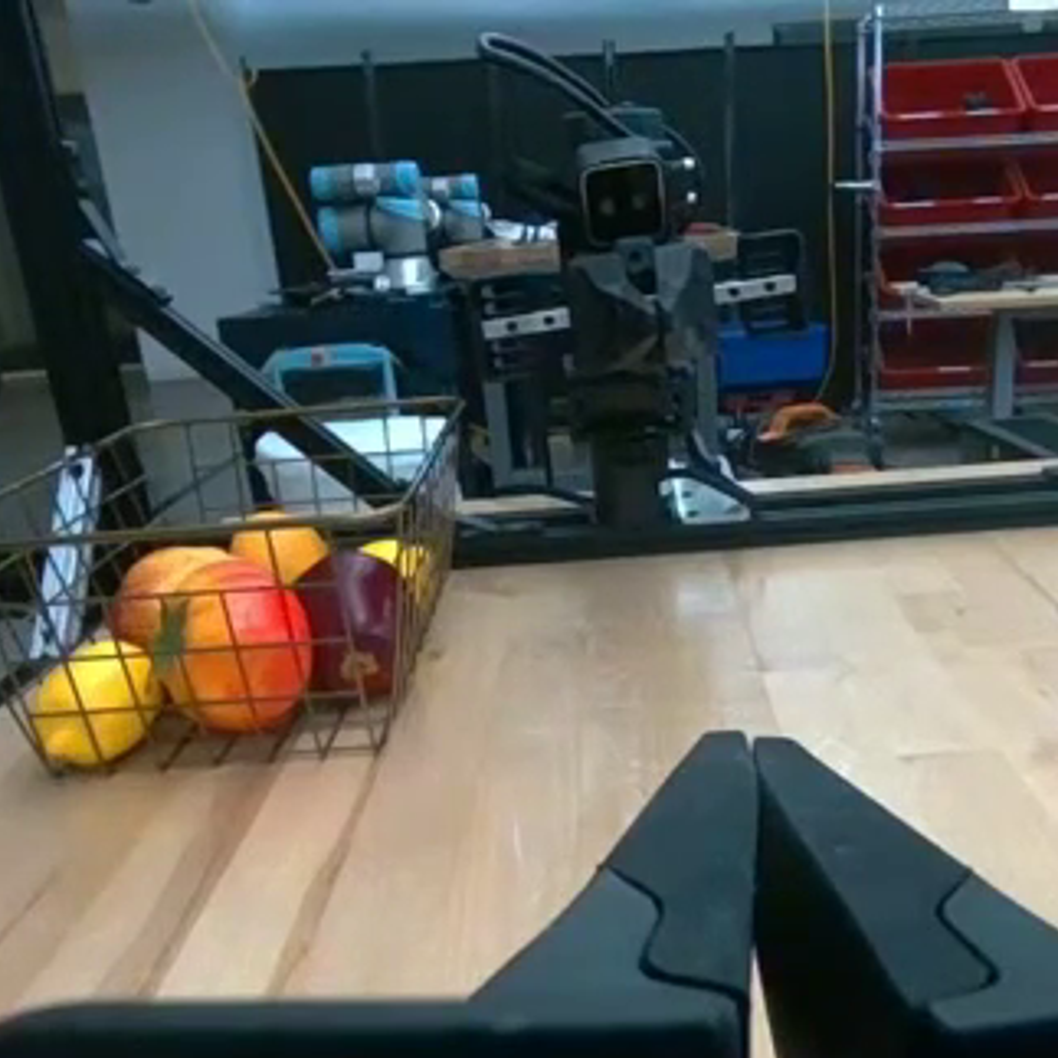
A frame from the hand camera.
- The red fruit seen at (x=348, y=584): how wide? Tell me briefly.
- Best guess: 41 mm.
- The red fruit seen at (x=348, y=584) — depth? Answer in a sentence.
- I'd estimate 539 mm.
- What's the physical length of the red fruit seen at (x=348, y=584)? Tell me briefly.
- Around 76 mm, longest side.
